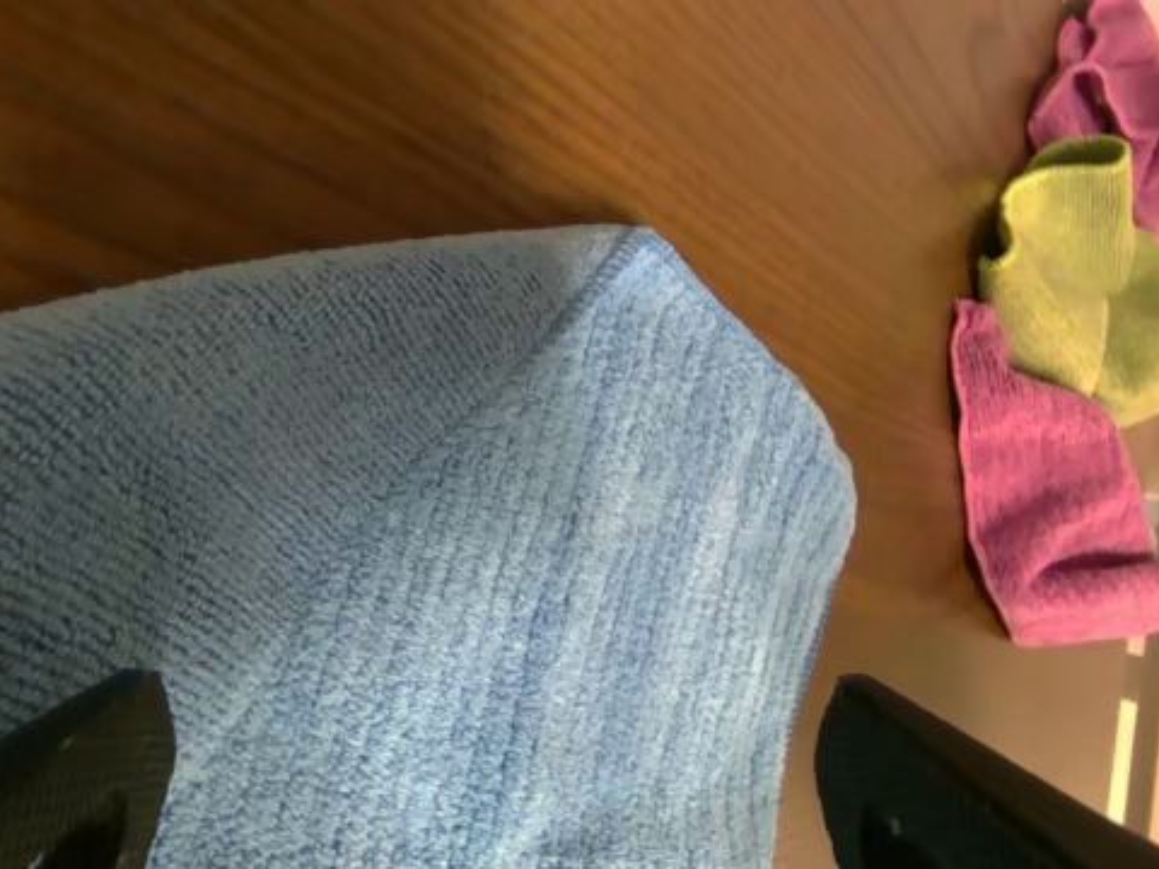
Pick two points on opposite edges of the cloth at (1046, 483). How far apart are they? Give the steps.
Actual size ≈ 8.2 cm
Edge pixels: (971, 542), (1117, 429)
Apparent size = √((1117 − 971)² + (542 − 429)²) = 185 px
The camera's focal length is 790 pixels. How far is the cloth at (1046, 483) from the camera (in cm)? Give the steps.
Distance = focal length × actual size ÷ apparent size = 790 × 8.2 ÷ 185 = 35.0 cm
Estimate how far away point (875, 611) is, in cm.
31.6
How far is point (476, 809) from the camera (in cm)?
16.8
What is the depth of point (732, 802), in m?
0.239
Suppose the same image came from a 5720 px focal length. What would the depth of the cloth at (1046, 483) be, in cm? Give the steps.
Distance = focal length × actual size ÷ apparent size = 5720 × 8.2 ÷ 185 = 253.5 cm
